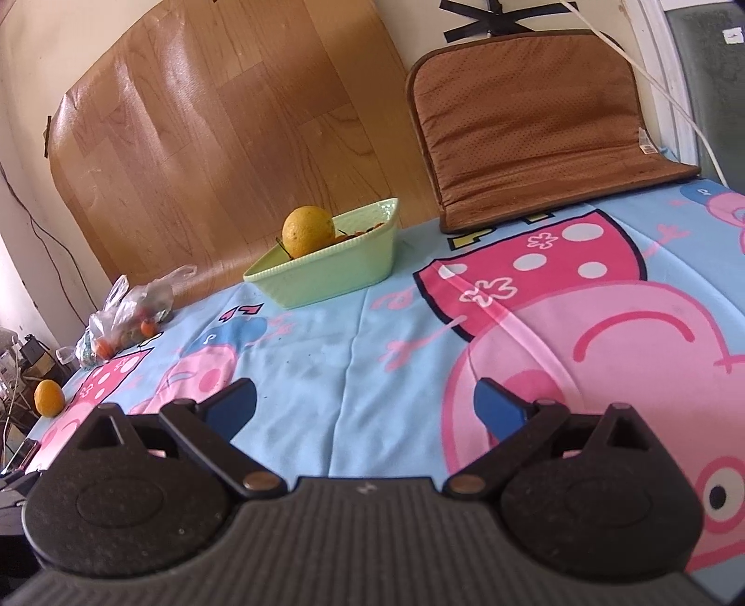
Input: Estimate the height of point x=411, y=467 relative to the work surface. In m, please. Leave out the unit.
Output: 0.000
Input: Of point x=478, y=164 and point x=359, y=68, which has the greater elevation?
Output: point x=359, y=68
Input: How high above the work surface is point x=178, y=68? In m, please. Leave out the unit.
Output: 0.386
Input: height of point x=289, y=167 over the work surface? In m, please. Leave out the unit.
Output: 0.133
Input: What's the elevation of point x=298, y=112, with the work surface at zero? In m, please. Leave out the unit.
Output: 0.206
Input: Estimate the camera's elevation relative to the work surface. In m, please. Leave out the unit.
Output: 0.137
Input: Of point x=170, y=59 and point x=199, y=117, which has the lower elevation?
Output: point x=199, y=117
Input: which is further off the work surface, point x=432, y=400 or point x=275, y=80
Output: point x=275, y=80
